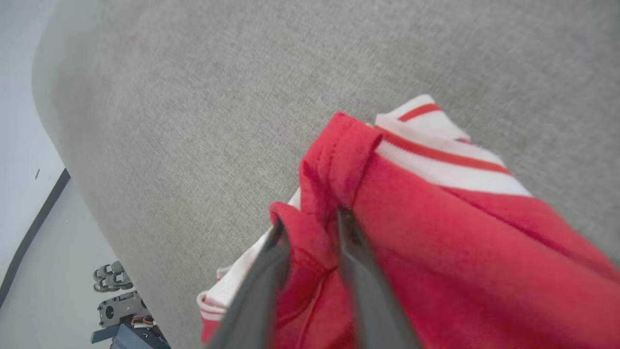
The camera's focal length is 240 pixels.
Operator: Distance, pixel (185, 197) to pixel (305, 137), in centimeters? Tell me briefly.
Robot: roughly 9.0 centimeters
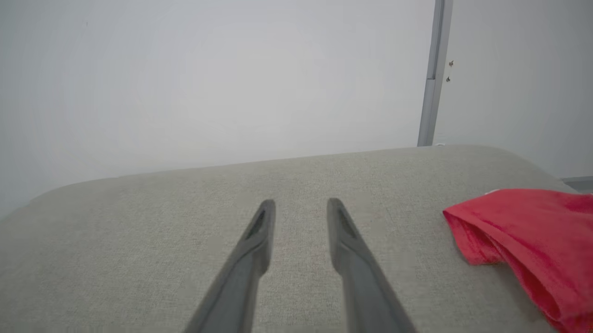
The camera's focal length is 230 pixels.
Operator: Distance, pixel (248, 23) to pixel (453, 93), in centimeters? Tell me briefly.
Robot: roughly 54.0 centimeters
